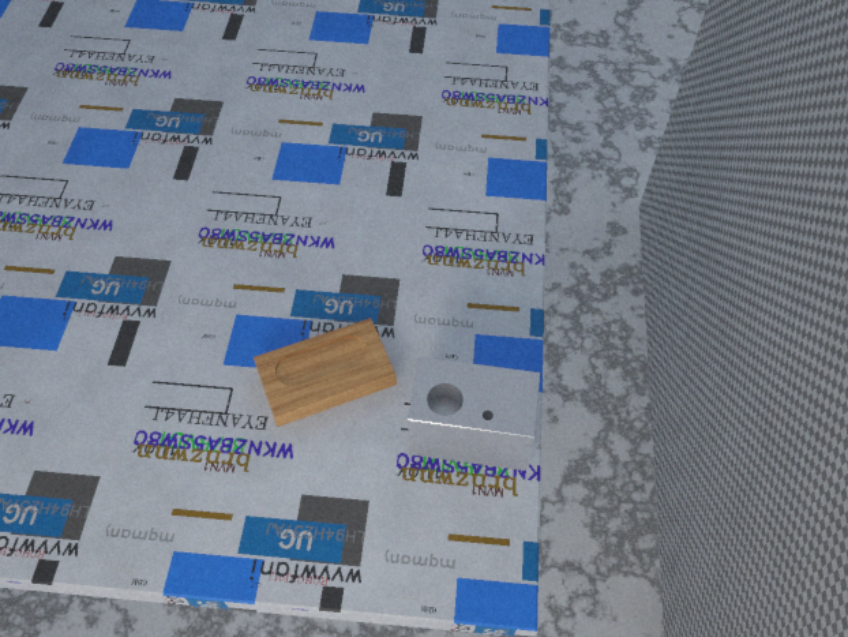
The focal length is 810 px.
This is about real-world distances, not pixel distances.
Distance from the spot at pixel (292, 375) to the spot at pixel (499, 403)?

0.201m

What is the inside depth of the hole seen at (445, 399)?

0.023m

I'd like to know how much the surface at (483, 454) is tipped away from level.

90°

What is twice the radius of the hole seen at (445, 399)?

0.030m

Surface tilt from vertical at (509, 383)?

90°

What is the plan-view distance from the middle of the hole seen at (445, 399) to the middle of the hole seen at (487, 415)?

0.038m

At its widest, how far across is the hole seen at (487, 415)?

0.009m

